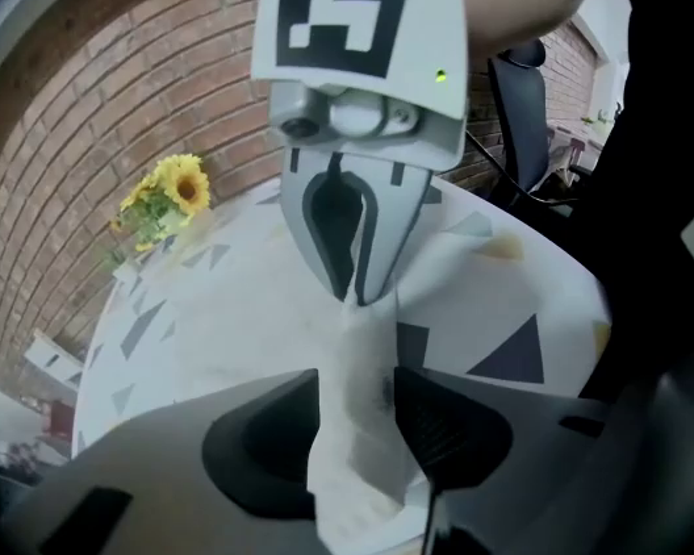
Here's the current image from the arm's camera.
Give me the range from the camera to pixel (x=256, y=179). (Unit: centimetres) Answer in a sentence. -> Measured from the camera, pixel (x=256, y=179) is 44.1 centimetres away.
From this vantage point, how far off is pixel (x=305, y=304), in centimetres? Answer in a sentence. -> From the viewpoint of this photo, pixel (x=305, y=304) is 18.8 centimetres away.
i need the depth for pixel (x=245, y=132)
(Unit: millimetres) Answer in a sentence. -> Pixel (x=245, y=132) has a depth from the camera of 358 millimetres.
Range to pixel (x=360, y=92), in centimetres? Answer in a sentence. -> Along the camera's viewing axis, pixel (x=360, y=92) is 6.5 centimetres out.
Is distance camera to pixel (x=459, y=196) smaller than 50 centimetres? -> yes
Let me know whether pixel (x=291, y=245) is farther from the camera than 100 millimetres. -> yes
